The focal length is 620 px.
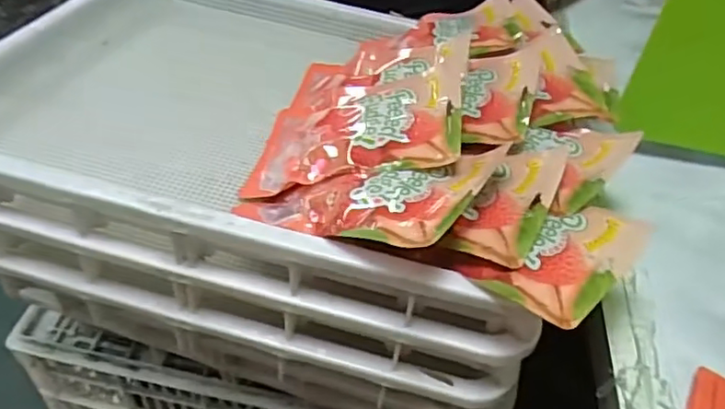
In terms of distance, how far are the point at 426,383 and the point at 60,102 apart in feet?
1.818

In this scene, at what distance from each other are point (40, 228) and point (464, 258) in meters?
0.372

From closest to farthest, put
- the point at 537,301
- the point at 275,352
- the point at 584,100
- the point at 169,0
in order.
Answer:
the point at 537,301 < the point at 275,352 < the point at 584,100 < the point at 169,0

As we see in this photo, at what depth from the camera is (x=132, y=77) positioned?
86.8 centimetres

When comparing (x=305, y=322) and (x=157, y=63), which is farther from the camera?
(x=157, y=63)

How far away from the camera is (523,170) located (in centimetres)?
55.2

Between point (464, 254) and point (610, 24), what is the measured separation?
757 mm

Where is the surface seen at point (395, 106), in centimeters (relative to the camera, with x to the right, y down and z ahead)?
(3.1, -9.3, 58.6)

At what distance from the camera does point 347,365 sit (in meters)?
0.550

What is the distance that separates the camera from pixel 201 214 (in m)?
0.503

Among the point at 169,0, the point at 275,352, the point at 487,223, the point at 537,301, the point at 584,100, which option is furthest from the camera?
the point at 169,0

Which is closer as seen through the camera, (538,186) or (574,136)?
(538,186)

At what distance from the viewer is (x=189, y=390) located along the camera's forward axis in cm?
78.3

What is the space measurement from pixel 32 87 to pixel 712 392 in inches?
29.51

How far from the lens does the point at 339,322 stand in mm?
530

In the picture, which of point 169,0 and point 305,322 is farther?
point 169,0

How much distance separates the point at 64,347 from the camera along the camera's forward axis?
31.15 inches

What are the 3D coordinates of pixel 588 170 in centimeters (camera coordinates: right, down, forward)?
(21.2, -3.2, 57.8)

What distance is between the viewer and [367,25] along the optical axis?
88.1 cm

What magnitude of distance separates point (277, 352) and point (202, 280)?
0.095 meters

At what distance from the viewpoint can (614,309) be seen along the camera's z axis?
0.575 meters

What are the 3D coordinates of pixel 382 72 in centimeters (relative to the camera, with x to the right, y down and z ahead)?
(2.2, -14.4, 67.3)
